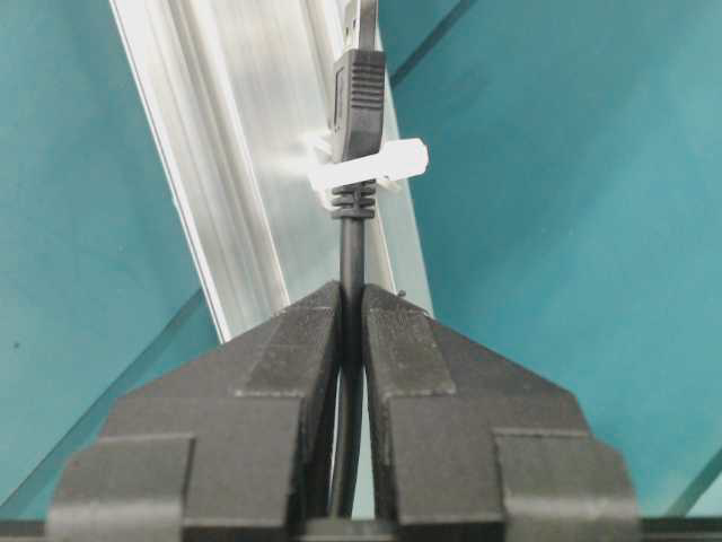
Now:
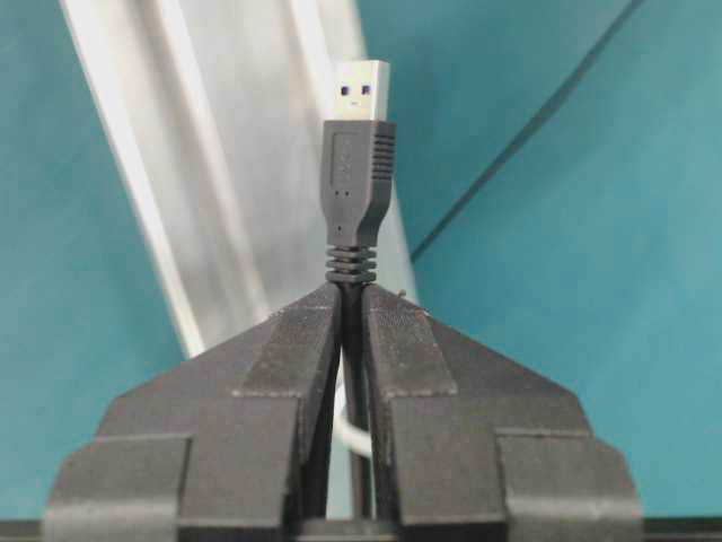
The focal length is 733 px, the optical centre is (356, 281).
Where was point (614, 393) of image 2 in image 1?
[597, 258]
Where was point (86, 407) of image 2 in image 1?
[36, 219]
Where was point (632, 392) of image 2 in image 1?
[616, 259]
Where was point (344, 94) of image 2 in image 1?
moved
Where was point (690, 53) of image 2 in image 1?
out of view
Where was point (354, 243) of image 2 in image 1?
moved
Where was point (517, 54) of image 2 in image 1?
out of view
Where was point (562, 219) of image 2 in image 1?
[541, 61]
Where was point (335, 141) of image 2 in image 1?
moved
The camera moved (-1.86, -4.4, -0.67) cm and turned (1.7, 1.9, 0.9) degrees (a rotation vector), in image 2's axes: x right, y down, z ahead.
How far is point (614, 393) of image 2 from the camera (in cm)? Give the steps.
Same point in image 1: (597, 258)
Lens distortion: small
Corrected for the turn = (597, 258) rotated by (-1.7, -1.9, -0.9) degrees = (570, 276)
Shift in y = 276 - 393 = -117 px
Pixels from centre = 276 - 281 = -5 px
Depth = (focal length * move down - pixels from centre * move ahead) / shift = (733 * (-4.4) - (-5) * (-0.67)) / (-117) = (-3225.2 - 3.35) / (-117) = -3228.55 / (-117) = 27.6 cm
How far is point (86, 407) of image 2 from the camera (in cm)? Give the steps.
Same point in image 1: (36, 219)
Lens distortion: small
Corrected for the turn = (36, 219) rotated by (-1.7, -1.9, -0.9) degrees = (7, 245)
Shift in y = 245 - 407 = -162 px
Pixels from centre = 245 - 281 = -36 px
Depth = (focal length * move down - pixels from centre * move ahead) / shift = (733 * (-4.4) - (-36) * (-0.67)) / (-162) = (-3225.2 - 24.12) / (-162) = -3249.32 / (-162) = 20.1 cm
